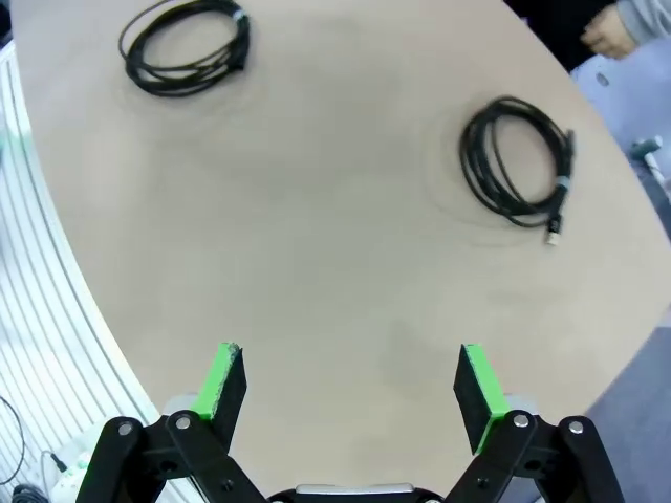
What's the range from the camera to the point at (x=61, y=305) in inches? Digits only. 18.2
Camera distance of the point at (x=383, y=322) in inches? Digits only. 13.2
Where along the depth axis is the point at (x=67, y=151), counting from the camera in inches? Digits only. 13.5
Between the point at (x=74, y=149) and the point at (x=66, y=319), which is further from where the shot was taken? point at (x=66, y=319)
